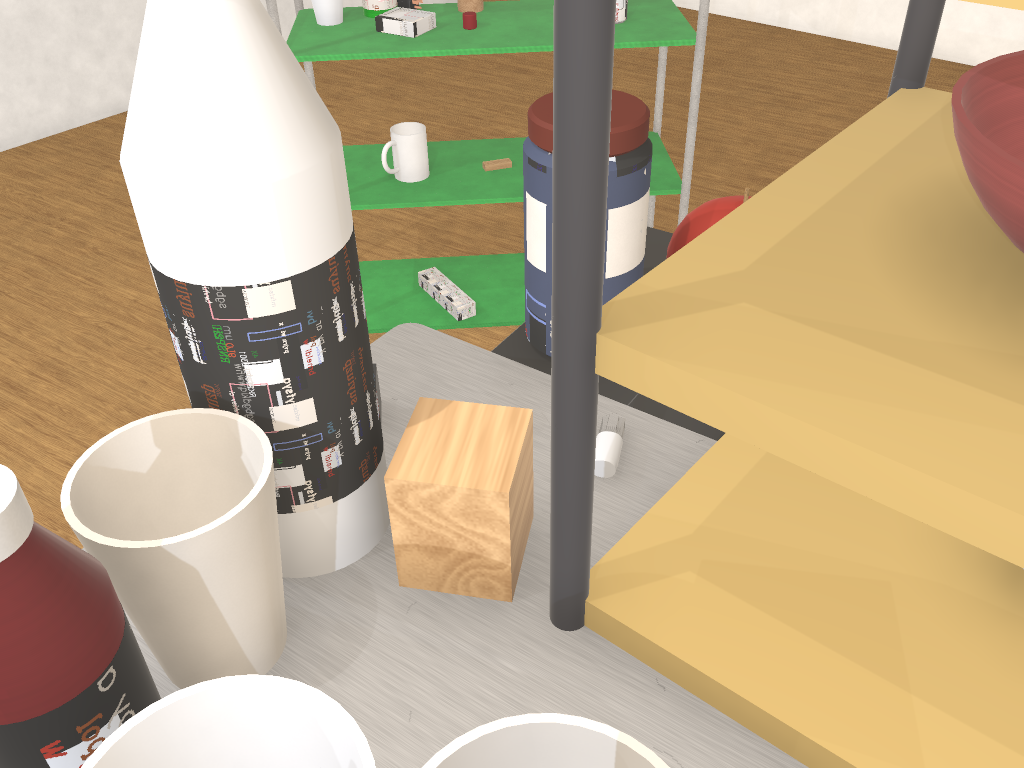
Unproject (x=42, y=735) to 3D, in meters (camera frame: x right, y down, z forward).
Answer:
(-0.132, 0.099, 0.261)

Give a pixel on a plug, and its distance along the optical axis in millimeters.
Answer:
(609, 445), 459 millimeters

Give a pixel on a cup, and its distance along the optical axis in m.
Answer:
(202, 573), 0.313 m

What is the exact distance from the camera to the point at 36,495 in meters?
1.63

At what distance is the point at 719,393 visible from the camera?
0.28 m

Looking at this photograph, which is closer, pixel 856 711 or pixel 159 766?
pixel 159 766

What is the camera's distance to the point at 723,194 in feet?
8.25

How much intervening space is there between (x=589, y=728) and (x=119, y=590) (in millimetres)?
171

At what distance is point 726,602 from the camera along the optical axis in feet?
1.23

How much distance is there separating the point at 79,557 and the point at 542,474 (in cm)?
23.8

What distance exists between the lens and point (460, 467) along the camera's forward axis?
370mm

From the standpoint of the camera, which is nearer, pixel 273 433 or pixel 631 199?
pixel 273 433

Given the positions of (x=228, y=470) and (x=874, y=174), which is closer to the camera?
(x=228, y=470)

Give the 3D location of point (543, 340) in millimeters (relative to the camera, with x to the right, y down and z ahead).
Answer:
(18, -25, 528)

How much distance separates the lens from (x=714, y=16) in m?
3.81

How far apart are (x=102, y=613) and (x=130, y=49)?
3199 millimetres

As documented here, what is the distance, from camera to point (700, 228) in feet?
1.71

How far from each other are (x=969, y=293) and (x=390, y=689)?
0.26m

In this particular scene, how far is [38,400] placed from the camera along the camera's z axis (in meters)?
1.85
